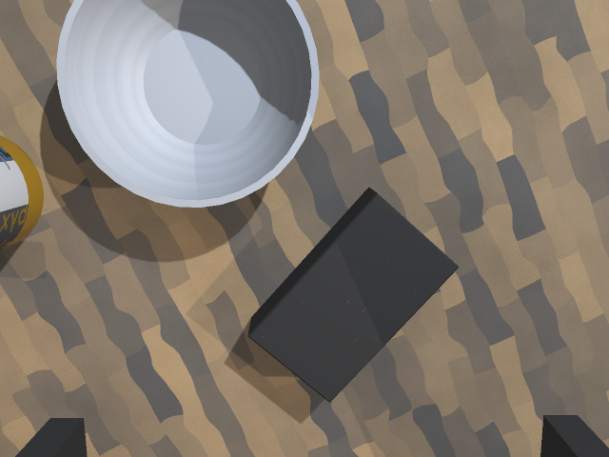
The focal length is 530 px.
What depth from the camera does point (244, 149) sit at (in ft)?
0.781

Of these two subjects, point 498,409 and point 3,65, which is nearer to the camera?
point 3,65

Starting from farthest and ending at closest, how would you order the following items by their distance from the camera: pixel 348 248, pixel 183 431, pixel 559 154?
1. pixel 183 431
2. pixel 559 154
3. pixel 348 248

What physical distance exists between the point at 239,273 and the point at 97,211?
0.240 feet

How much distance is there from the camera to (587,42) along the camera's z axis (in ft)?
0.799

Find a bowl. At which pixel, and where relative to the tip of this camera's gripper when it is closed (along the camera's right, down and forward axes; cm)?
(188, 93), offset (-5.4, -11.2, 11.2)

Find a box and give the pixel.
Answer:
(350,295)

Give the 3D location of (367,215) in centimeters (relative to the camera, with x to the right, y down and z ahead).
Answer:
(2.7, -0.6, 22.9)

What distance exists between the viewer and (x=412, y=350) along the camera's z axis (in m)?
0.269

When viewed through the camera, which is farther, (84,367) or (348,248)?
(84,367)

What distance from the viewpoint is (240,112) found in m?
0.241

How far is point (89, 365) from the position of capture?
0.266m

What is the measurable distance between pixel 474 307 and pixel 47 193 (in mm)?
214

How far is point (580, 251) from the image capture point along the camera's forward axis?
262 millimetres

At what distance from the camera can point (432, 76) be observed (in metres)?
0.244

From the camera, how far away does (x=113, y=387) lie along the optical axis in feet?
0.880

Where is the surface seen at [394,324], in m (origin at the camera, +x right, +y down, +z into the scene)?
(0.040, 0.043, 0.238)

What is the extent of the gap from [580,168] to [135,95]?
21.0 cm

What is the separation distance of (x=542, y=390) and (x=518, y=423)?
0.022 metres
